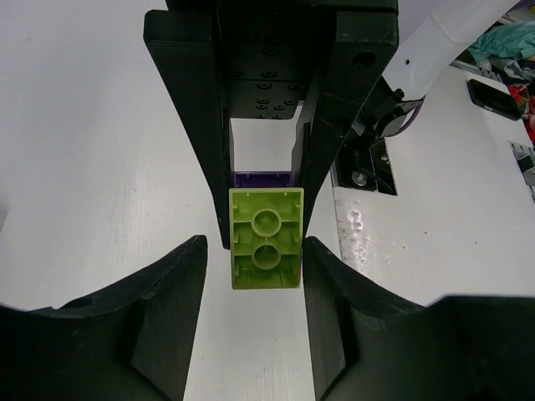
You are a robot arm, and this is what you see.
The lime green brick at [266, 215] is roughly 0.031m across.
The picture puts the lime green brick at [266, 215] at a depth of 0.141m.
